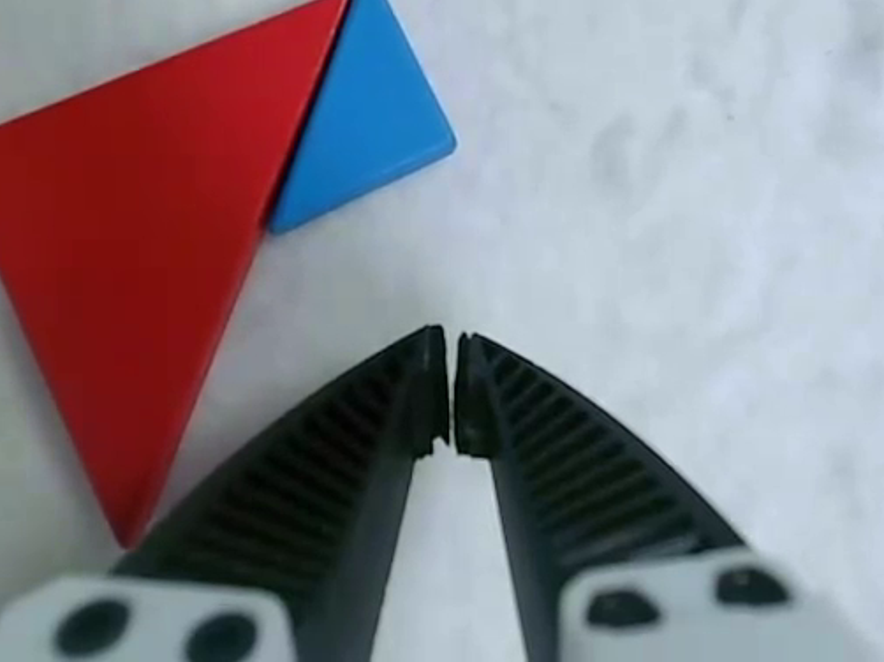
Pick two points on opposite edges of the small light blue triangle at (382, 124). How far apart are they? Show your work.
Real size: about 3.3 cm
Opposite edges: (315, 99), (452, 150)
Size in pixels = sqrt((452 - 315)^2 + (150 - 99)^2) = 146 px
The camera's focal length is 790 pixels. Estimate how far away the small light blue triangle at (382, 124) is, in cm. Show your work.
Depth = focal length * real size / size in pixels = 790 * 3.3 / 146 = 17.9 cm
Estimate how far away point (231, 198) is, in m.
0.17
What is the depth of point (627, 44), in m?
0.20
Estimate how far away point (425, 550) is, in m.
0.19
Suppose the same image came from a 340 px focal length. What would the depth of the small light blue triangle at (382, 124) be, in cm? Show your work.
Depth = focal length * real size / size in pixels = 340 * 3.3 / 146 = 7.7 cm
